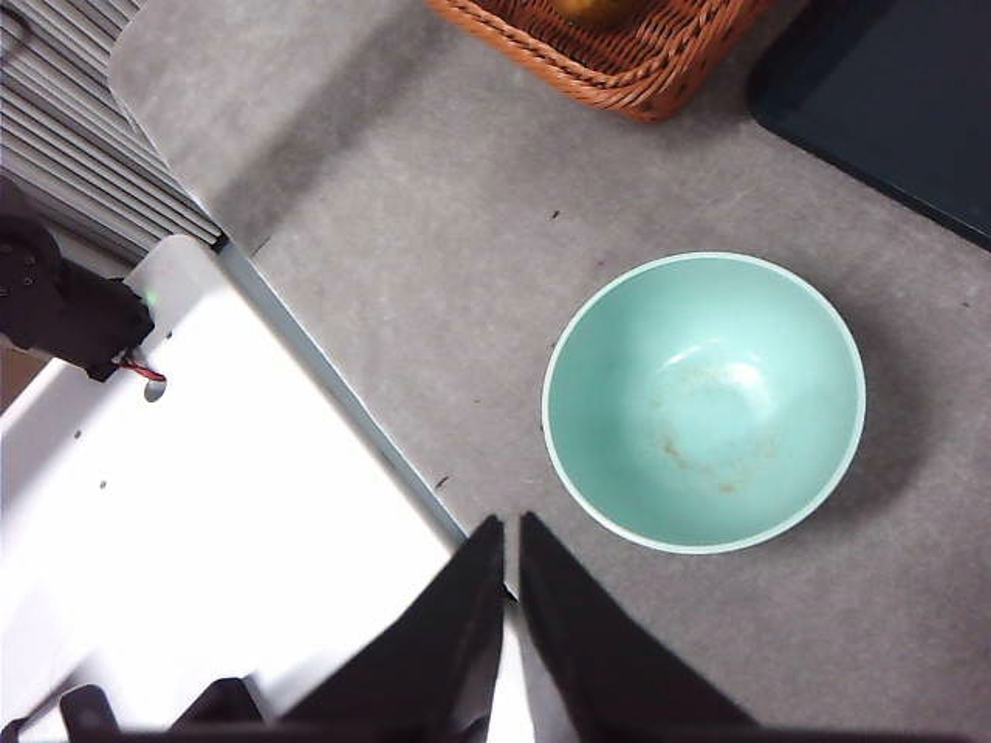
the bowl @ (x=706, y=398) to the dark flat tray @ (x=883, y=101) straight line: 6.4 inches
the bowl @ (x=706, y=398) est. width: 4.7 inches
